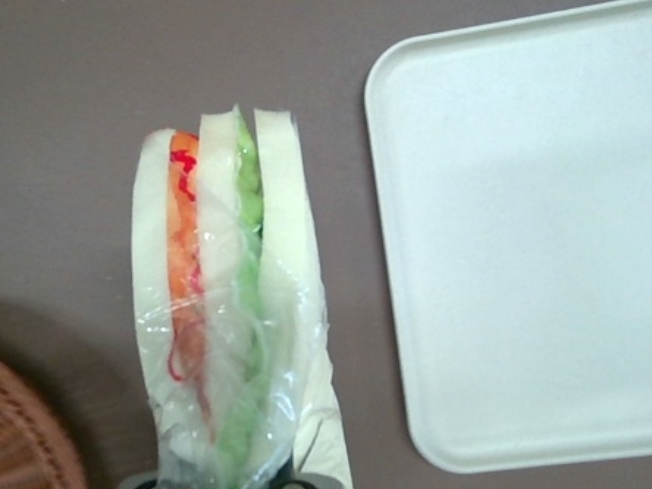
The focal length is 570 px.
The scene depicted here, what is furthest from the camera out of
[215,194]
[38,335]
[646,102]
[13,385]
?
[38,335]

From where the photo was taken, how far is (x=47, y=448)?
12.35 inches

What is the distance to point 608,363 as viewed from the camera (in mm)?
355

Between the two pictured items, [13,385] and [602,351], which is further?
[602,351]

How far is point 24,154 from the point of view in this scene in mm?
366

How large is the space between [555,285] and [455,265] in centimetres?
6.1

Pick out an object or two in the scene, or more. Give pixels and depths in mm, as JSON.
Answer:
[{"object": "tray", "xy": [576, 231], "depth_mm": 352}, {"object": "sandwich", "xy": [225, 304], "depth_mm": 129}]

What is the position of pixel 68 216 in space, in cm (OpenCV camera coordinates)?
(-17.1, -1.9, 36.6)

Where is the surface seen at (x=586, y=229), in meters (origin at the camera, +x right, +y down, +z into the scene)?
(0.155, -0.008, 0.352)

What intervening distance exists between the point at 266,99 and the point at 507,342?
21.2 centimetres

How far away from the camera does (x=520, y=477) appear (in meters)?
0.36

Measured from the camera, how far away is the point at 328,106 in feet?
1.17

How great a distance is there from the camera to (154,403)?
0.404 feet

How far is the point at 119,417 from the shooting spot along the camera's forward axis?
370 millimetres

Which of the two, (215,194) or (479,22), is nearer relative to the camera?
(215,194)

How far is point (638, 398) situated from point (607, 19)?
0.742 feet

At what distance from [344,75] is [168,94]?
0.11 meters

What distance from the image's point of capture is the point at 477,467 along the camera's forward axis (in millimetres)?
358
